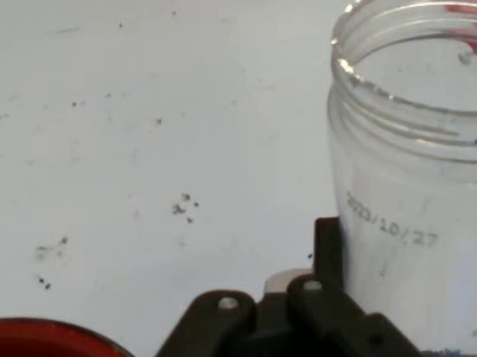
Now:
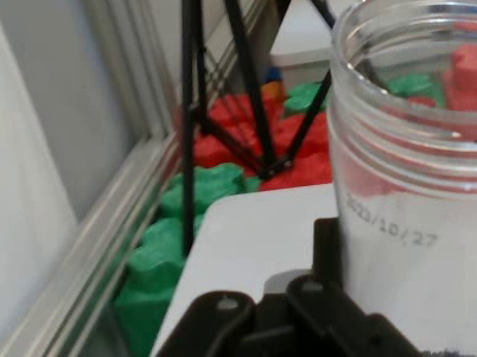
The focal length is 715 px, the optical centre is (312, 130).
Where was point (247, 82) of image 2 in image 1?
out of view
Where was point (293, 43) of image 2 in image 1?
out of view
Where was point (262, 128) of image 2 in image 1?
out of view
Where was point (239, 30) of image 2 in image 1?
out of view
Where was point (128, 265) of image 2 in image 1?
out of view
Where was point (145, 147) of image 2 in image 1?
out of view
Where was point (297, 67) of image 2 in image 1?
out of view
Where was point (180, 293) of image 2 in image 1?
out of view
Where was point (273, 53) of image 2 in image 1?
out of view
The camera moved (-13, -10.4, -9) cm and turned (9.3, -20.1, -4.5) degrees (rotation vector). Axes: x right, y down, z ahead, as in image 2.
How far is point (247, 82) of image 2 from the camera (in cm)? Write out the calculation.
In image 1: out of view, so can't triangulate
Estimated depth ≈ 99.3 cm
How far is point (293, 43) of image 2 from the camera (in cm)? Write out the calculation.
In image 1: out of view, so can't triangulate
Estimated depth ≈ 144.3 cm
